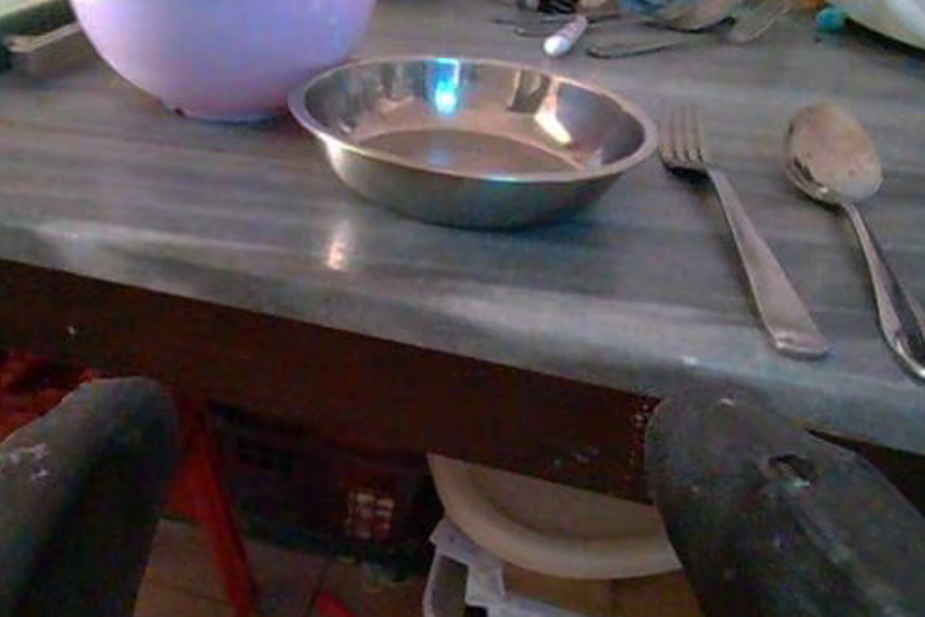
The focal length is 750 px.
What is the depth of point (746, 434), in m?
0.084
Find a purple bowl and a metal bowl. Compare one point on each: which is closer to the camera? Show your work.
Purple bowl: at (217, 23), depth ≈ 29.2 cm
Metal bowl: at (449, 141), depth ≈ 32.6 cm
Depths: 29.2 < 32.6
Answer: purple bowl
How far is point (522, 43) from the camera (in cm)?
50.2
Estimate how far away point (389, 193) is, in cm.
26.7
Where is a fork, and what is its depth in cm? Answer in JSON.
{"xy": [795, 335], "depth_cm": 22.9}
